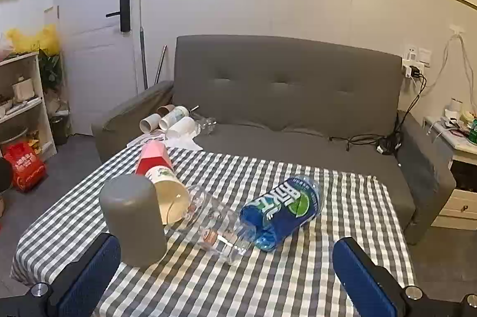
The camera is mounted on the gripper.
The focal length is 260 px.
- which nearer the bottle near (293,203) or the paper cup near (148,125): The bottle.
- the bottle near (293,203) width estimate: 6 centimeters.
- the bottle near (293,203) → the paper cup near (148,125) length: 98 centimeters.
